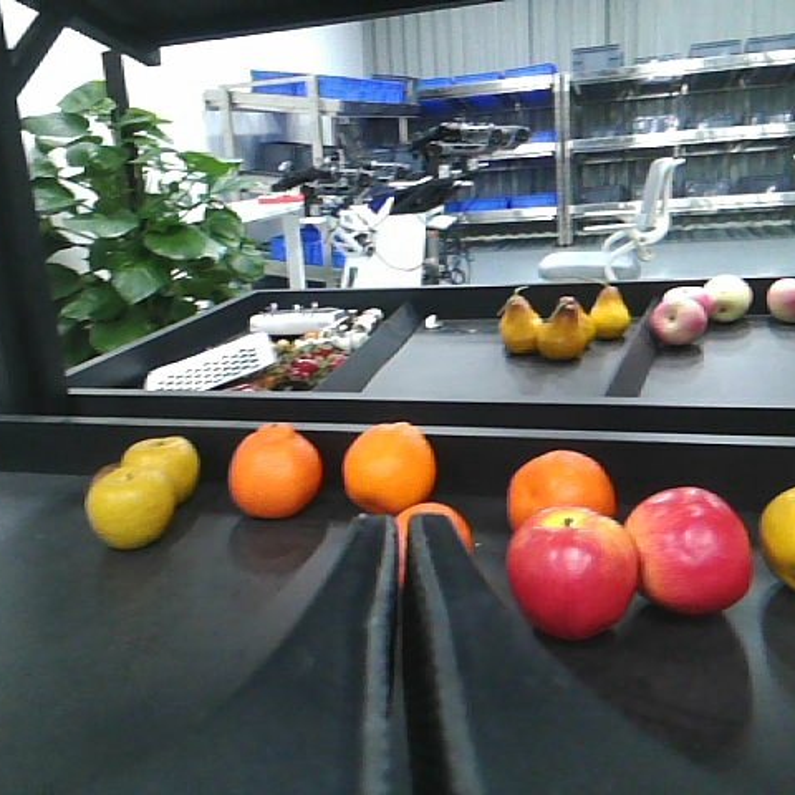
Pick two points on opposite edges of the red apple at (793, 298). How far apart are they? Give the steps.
Physical size: about 7.3 cm
Edge pixels: (793, 279), (793, 322)
Size in pixels = 322 - 279 = 43 px
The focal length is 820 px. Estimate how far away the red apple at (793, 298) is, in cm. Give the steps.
Distance = focal length * physical size / size in pixels = 820 * 7.3 / 43 = 139.2 cm
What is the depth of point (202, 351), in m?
1.548
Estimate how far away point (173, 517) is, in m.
0.874
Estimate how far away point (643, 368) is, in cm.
121.3
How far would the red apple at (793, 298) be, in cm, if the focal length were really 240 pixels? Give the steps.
Distance = focal length * physical size / size in pixels = 240 * 7.3 / 43 = 40.7 cm
